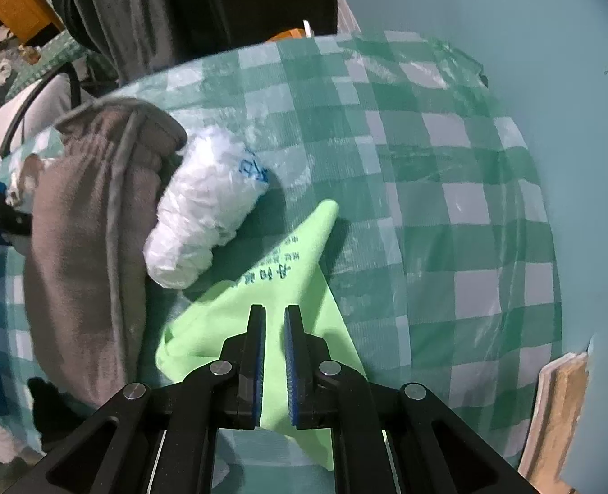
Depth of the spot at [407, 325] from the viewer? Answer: 6.0 in.
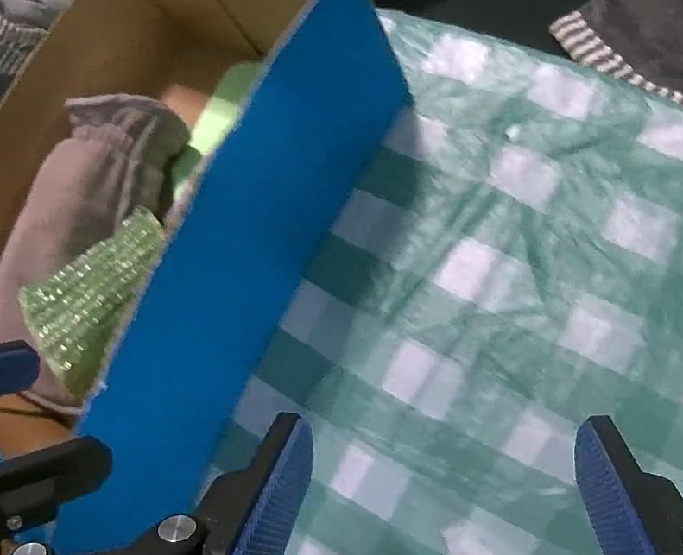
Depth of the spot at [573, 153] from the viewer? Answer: 10.4 in.
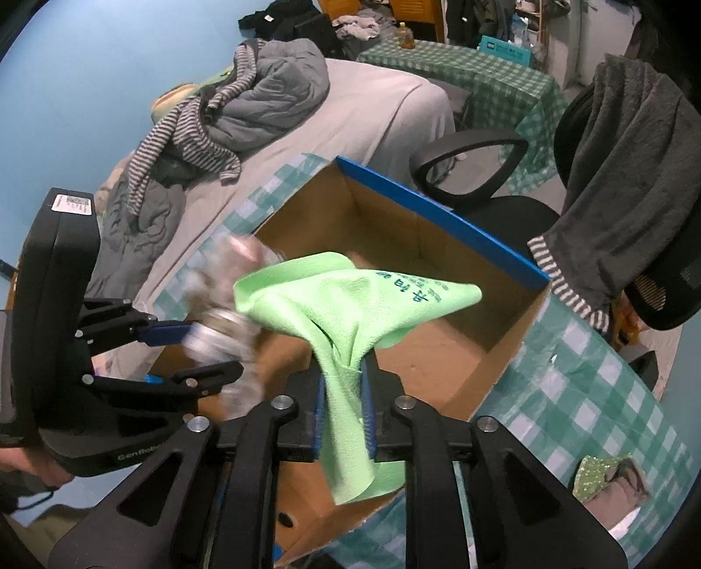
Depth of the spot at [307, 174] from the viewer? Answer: 16.2 in.
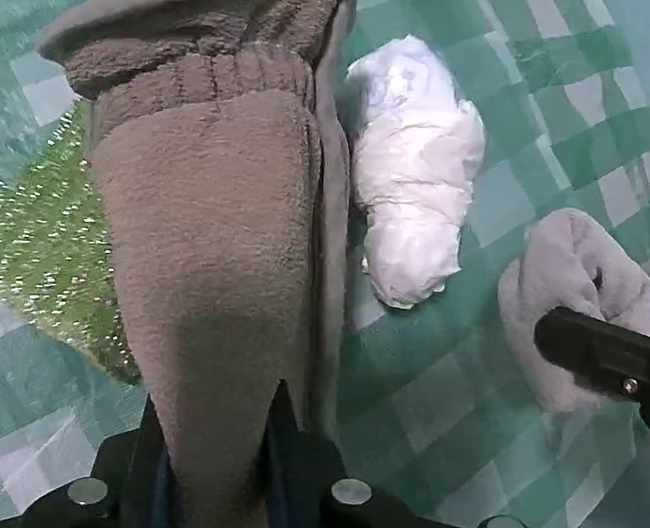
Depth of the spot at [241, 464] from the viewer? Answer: 3.5 in.
